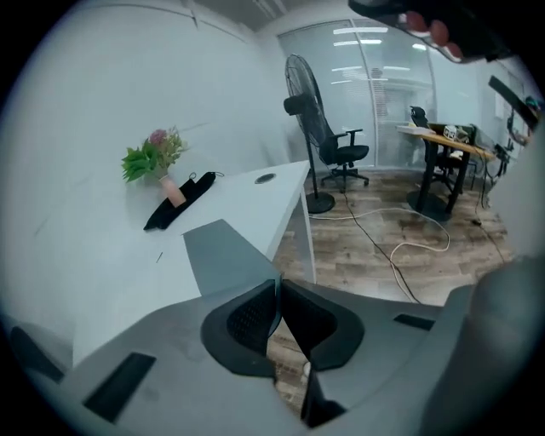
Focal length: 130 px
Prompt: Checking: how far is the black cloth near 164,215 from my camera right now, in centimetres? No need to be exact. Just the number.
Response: 35

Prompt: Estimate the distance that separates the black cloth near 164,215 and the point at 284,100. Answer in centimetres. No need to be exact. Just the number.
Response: 115

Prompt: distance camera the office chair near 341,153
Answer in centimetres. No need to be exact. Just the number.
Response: 127

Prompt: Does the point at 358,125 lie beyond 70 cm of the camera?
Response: Yes.

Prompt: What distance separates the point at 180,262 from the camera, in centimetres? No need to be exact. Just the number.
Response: 18

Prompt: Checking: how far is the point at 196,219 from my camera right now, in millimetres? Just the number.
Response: 297

